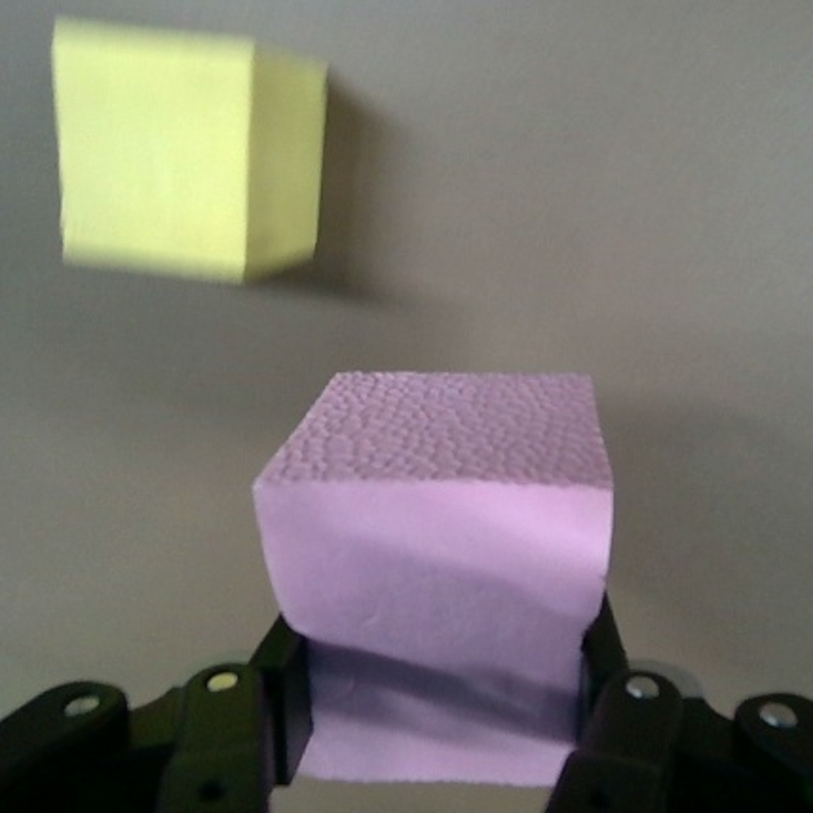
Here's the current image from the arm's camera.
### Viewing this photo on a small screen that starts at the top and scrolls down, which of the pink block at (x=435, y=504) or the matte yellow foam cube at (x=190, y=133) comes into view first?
the matte yellow foam cube

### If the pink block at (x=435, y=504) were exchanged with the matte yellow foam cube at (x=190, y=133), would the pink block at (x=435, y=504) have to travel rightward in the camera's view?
no

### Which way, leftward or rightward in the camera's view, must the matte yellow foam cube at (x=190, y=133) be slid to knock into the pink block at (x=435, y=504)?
rightward

